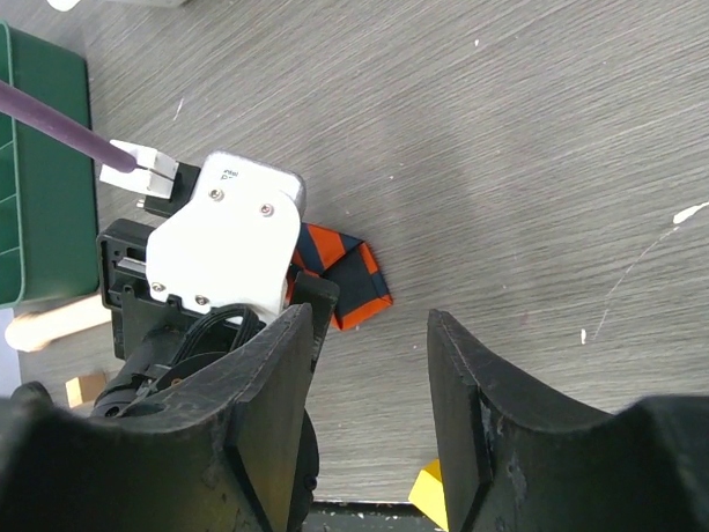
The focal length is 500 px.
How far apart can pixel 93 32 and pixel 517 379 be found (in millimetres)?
668

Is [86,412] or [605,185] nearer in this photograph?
[605,185]

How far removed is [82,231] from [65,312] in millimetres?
92

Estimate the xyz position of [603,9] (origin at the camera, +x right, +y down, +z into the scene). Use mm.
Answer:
(140, -144, 272)

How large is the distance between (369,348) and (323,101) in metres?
0.194

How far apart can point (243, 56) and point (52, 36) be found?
368 mm

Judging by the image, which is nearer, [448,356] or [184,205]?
[448,356]

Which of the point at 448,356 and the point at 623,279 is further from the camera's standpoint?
the point at 623,279

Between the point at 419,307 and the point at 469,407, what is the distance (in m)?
0.264

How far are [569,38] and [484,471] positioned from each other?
287mm

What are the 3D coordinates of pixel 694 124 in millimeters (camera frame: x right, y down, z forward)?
(175, -73, 248)

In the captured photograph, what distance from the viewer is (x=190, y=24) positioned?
0.485 metres

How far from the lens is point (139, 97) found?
0.536m

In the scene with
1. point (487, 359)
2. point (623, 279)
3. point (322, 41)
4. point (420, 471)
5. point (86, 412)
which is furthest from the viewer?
point (86, 412)

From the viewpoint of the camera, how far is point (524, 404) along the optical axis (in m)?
0.077

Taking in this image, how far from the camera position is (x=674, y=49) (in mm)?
252

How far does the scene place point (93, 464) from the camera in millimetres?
43

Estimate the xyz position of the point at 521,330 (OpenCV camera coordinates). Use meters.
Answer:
(0.102, 0.039, 0.302)

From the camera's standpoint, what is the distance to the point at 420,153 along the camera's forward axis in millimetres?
341

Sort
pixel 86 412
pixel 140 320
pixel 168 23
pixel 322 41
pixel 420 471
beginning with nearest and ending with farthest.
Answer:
pixel 140 320 < pixel 420 471 < pixel 322 41 < pixel 168 23 < pixel 86 412

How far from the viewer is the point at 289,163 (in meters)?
0.412

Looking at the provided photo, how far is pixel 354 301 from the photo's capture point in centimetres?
36.6

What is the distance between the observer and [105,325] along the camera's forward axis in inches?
22.74
